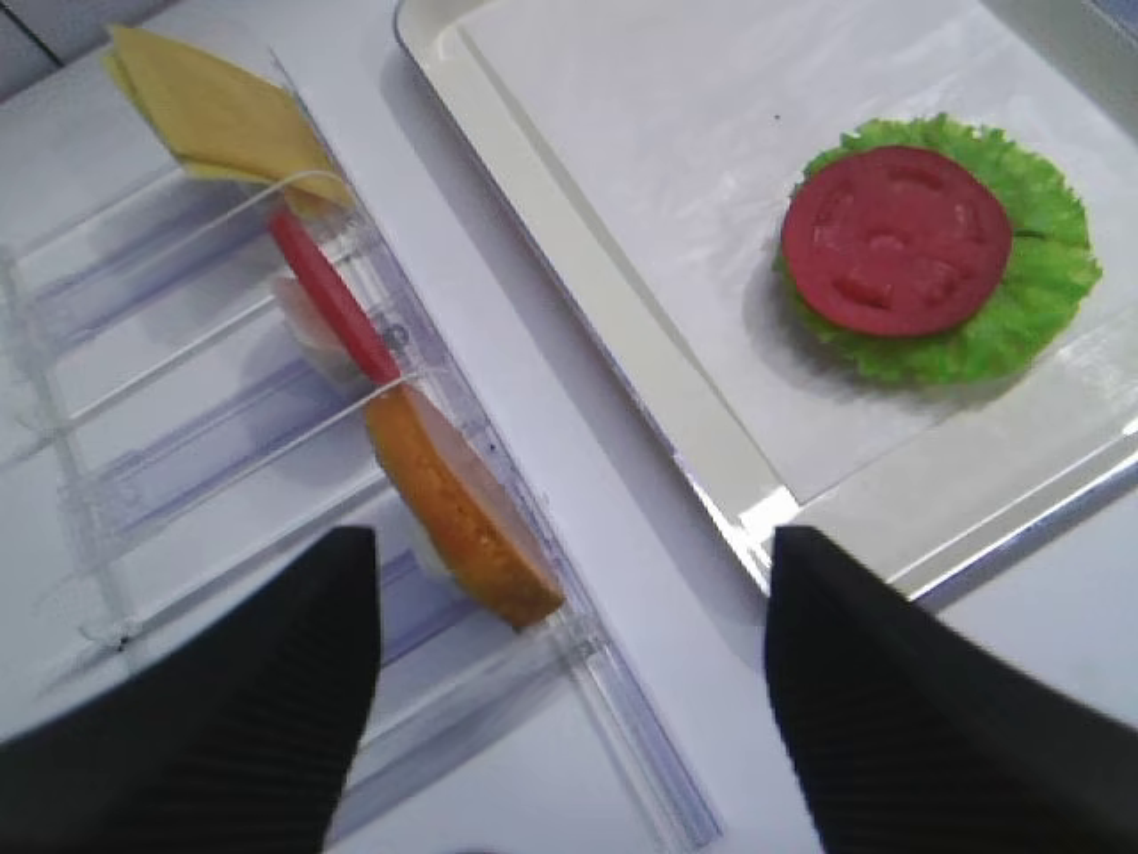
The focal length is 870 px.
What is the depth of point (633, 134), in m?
0.41
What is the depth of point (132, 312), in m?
0.43
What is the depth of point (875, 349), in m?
0.34
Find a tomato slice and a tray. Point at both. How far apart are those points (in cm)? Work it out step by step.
Tomato slice: at (895, 239), depth ≈ 33.8 cm
Tray: at (646, 159), depth ≈ 40.4 cm
Gap in the image plane ≈ 10.2 cm
Depth gap = 40.4 − 33.8 = 6.6 cm
Straight-line distance = √(gap in the image plane² + depth gap²) = √(10.2² + 6.6²) = 12.1 cm
